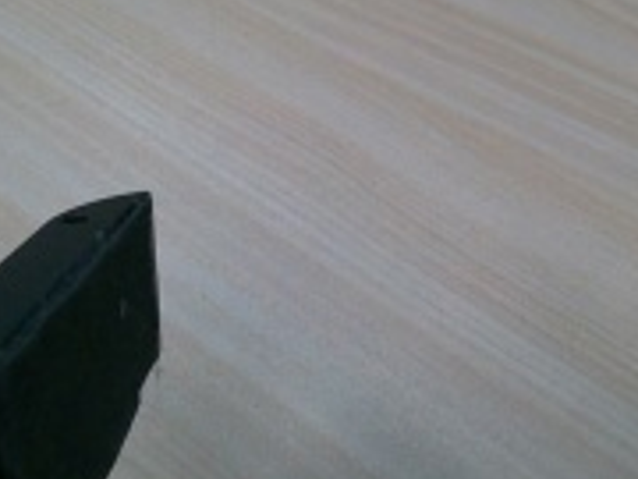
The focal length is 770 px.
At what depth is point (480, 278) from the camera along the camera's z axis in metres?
0.155

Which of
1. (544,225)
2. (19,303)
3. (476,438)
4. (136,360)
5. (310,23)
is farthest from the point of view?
(310,23)

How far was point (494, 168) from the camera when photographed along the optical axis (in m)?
0.172

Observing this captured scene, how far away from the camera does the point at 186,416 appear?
13.7 centimetres

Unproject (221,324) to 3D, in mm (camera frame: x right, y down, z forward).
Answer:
(-18, 16, 147)

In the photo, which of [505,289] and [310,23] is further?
[310,23]

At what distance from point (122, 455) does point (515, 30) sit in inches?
5.63

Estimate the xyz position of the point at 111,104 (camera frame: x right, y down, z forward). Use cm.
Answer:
(-4.7, -3.1, 17.8)

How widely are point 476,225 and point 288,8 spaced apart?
0.081 meters

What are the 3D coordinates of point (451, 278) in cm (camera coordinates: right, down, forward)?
(2.7, 0.8, 15.5)

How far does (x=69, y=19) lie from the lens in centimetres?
19.4

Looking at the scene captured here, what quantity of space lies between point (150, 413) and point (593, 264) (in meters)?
0.092

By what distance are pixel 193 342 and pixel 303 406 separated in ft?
0.077

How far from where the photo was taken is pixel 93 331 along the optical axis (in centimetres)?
8.1

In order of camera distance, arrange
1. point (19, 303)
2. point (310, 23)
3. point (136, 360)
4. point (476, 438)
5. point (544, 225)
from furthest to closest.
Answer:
point (310, 23), point (544, 225), point (476, 438), point (136, 360), point (19, 303)

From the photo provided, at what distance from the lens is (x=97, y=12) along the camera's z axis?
0.641 feet

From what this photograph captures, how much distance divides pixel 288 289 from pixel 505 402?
0.150ft

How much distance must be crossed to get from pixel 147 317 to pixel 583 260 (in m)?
0.098

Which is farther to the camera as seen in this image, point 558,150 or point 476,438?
point 558,150

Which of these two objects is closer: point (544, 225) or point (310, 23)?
point (544, 225)

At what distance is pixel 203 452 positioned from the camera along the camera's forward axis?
133mm

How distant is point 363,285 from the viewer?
0.502 feet

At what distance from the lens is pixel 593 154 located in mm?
177
